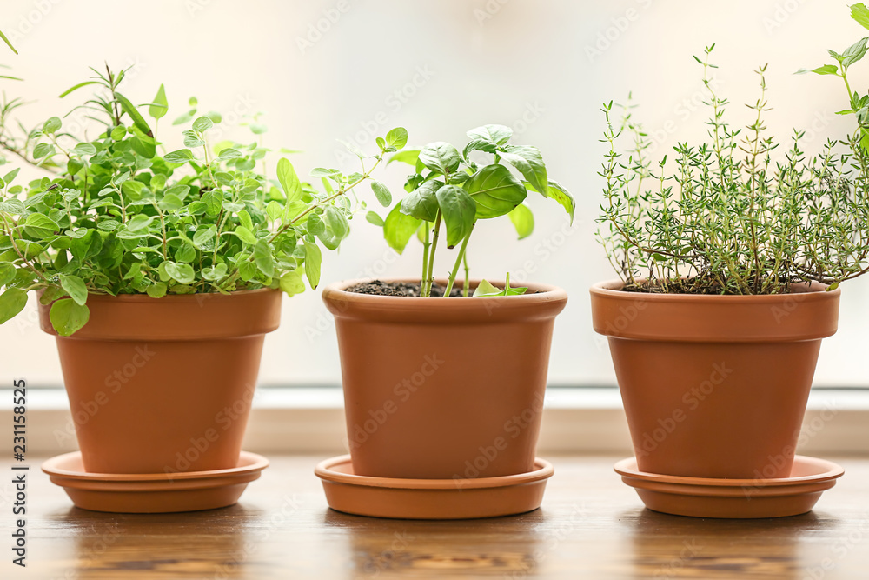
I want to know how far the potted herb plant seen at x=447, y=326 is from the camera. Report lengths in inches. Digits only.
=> 27
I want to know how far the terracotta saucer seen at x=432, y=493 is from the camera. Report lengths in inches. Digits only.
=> 28
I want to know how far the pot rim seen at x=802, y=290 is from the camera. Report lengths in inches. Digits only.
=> 29
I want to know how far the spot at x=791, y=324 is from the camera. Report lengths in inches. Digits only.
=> 27
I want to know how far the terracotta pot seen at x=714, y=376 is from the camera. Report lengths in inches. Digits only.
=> 27
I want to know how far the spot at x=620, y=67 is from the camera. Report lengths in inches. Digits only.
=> 35
